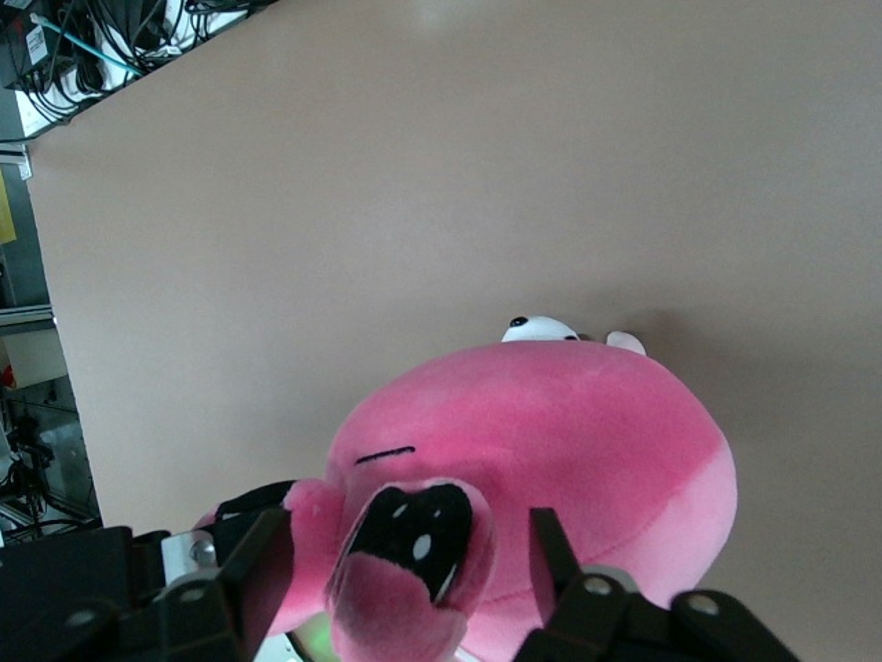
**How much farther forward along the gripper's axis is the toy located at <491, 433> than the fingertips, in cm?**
2.1

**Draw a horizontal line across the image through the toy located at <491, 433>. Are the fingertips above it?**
no

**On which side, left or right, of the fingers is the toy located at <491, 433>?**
right

